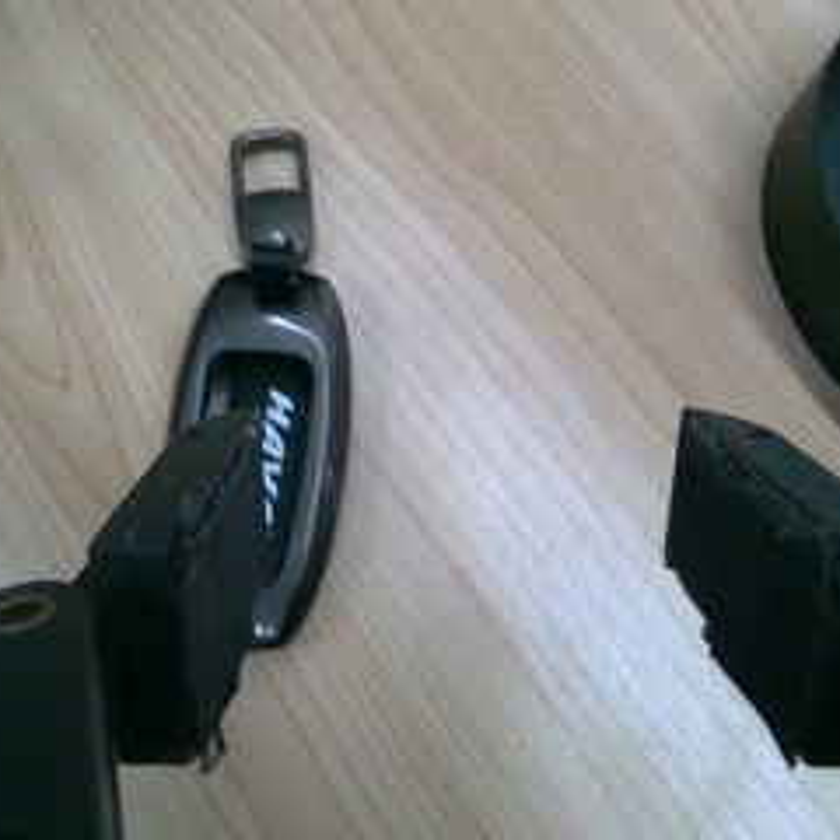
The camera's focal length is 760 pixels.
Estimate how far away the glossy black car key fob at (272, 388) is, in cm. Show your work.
Physical size ≈ 3.8 cm
Endpoints: (180, 388), (348, 388)
Size in the image = 348 - 180 = 168 px
Distance = focal length * physical size / size in the image = 760 * 3.8 / 168 = 17.2 cm
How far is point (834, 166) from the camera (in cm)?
21.5
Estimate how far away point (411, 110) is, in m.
0.220
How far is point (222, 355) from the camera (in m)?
0.177
